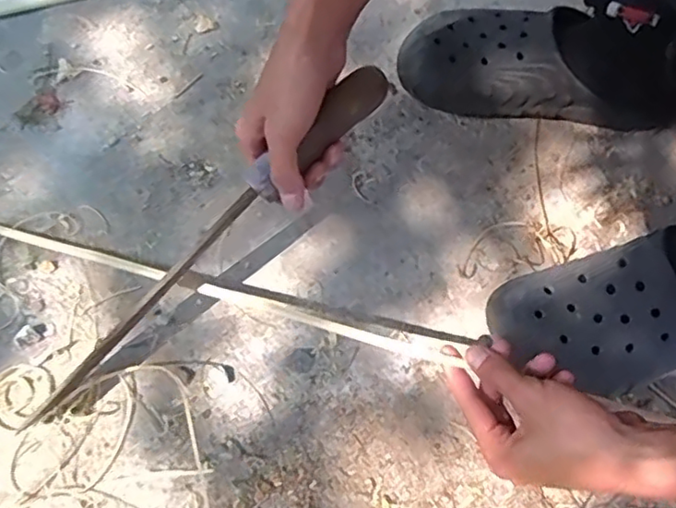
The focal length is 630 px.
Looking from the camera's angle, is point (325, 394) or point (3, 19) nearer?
point (325, 394)

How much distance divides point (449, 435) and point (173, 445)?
23.1cm

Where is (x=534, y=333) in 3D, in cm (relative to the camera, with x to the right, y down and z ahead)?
(16.2, 6.6, 50.9)

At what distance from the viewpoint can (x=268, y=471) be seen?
52.3 centimetres

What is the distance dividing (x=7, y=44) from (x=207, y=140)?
0.250m

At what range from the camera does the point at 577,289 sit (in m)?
0.515

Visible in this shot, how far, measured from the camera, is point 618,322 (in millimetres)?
505

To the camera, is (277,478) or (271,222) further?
(271,222)

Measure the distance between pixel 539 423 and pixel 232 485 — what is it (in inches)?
10.28

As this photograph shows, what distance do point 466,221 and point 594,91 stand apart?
171 mm

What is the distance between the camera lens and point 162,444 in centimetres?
53.5

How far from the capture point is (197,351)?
56.0cm

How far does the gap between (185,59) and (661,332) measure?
0.534 meters

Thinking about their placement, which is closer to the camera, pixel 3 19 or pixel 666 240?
pixel 666 240

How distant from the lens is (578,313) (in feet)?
1.683

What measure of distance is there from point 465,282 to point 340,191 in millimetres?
148

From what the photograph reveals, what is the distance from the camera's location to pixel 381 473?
523 millimetres

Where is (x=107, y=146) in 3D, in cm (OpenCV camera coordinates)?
(-22.7, -10.6, 63.9)

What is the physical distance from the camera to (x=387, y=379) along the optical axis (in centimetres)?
54.9

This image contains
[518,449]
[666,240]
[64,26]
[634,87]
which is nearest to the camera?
[518,449]

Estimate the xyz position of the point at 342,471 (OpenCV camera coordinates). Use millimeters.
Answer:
(4, 180, 523)

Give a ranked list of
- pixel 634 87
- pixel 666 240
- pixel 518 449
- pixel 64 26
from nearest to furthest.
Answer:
pixel 518 449 → pixel 666 240 → pixel 634 87 → pixel 64 26

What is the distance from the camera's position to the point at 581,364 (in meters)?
0.506
